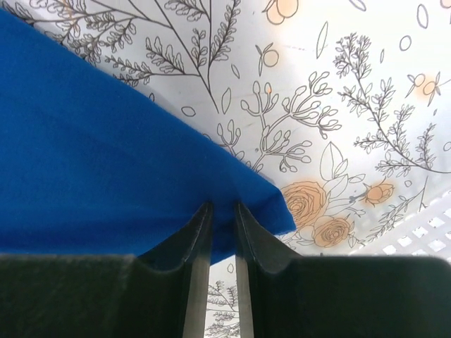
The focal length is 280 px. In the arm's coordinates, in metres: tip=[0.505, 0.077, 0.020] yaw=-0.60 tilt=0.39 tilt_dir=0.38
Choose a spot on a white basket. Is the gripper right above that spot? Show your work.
White basket: pixel (430, 225)
Spot straight below the gripper: (223, 207)
Gap right in the image ≈ 0.155 m
Gap up in the image ≈ -0.046 m
Image right, in the arm's axes = (cos(yaw), sin(yaw)) = (cos(-0.60), sin(-0.60)) = (0.825, -0.565)
Image up, in the arm's axes = (-sin(yaw), cos(yaw)) = (0.565, 0.825)
Move = gap right × image right + gap up × image up = 0.155 × (0.825, -0.565) + (-0.046) × (0.565, 0.825) = (0.102, -0.126) m
Target = tip + move = (0.505, 0.077) + (0.102, -0.126) = (0.607, -0.049) m
Distance to move = √(0.102² + (-0.126)²) = 0.162 m
Lined up (within 0.02 m)? 0.162 ≥ 0.02, so no
